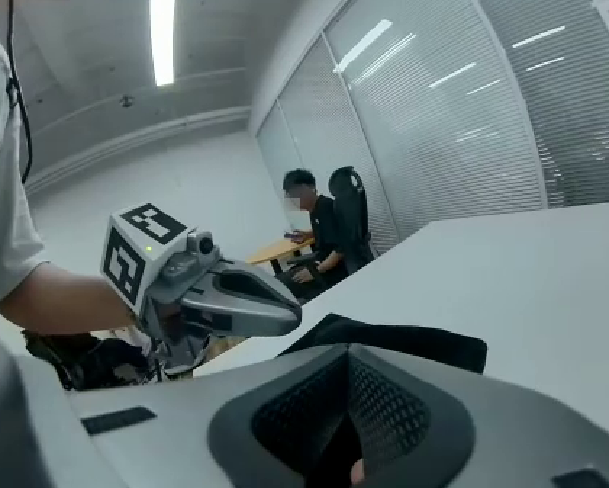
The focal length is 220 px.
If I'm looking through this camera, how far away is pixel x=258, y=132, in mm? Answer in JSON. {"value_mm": 3110}
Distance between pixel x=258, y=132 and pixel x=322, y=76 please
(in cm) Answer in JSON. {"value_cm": 175.4}
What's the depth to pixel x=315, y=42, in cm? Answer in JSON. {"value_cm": 145.6}
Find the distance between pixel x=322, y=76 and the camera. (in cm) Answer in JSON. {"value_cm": 157.3}
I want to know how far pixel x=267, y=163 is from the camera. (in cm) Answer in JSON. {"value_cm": 326.7}
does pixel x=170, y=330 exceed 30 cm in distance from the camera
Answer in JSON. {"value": false}
